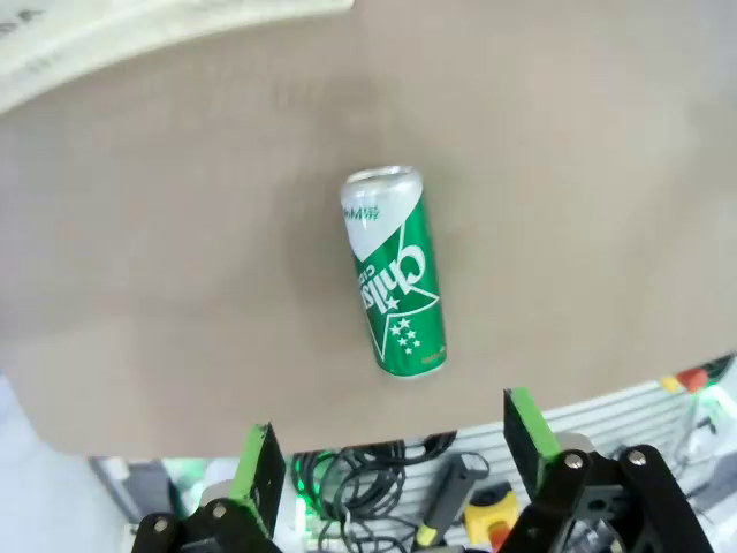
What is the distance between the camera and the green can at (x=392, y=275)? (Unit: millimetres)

242

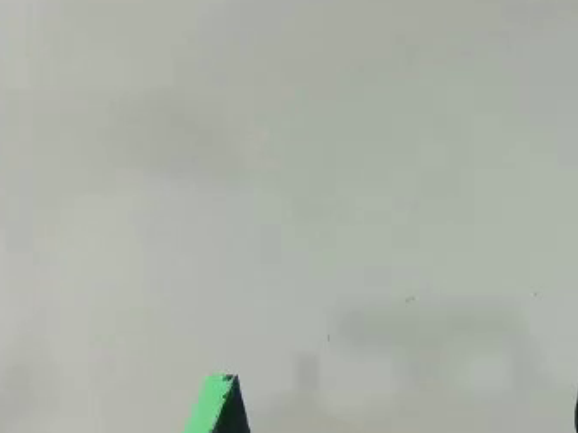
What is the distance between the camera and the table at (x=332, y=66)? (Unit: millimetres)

271

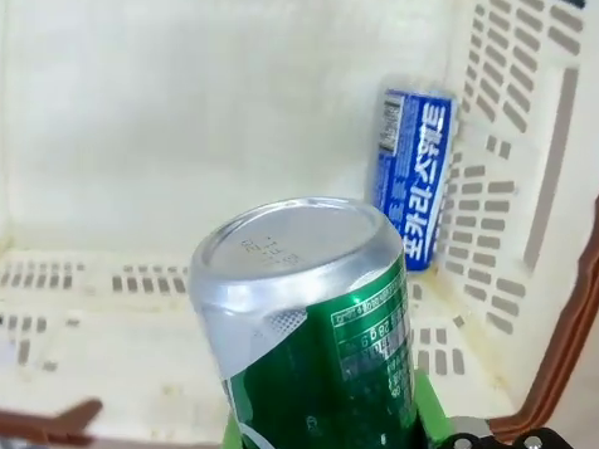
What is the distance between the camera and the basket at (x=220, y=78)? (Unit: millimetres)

314

